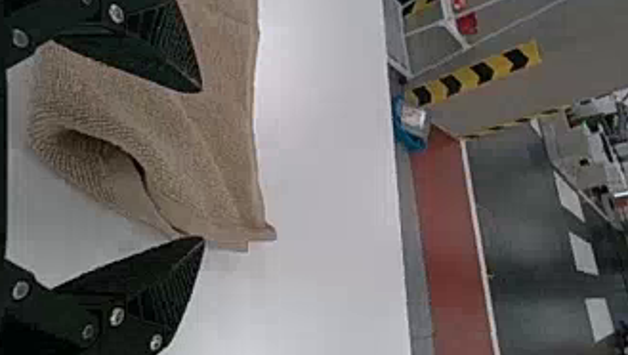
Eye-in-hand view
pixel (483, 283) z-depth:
2.80 m
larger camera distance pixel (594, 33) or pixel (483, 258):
Pixel (483, 258)
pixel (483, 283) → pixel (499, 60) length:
1.54 m
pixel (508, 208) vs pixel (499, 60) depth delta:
1.59 m
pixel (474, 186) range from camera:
3.13 m
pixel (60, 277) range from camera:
0.23 m
